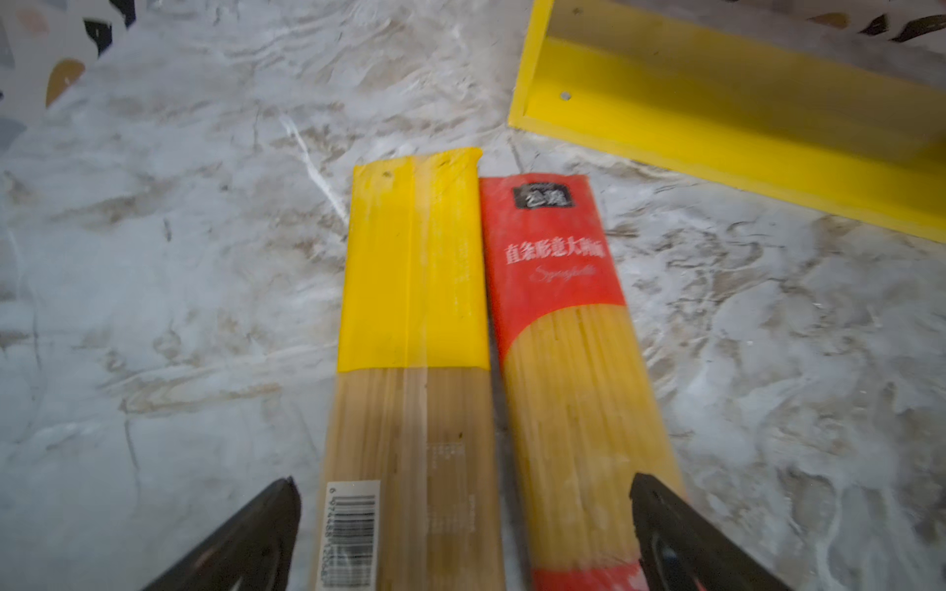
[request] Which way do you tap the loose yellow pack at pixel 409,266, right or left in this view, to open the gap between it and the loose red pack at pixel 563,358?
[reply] left
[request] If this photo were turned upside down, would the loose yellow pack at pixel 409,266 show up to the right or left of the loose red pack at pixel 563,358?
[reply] right
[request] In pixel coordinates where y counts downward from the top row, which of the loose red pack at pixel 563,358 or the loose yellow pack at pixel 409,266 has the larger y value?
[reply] the loose red pack
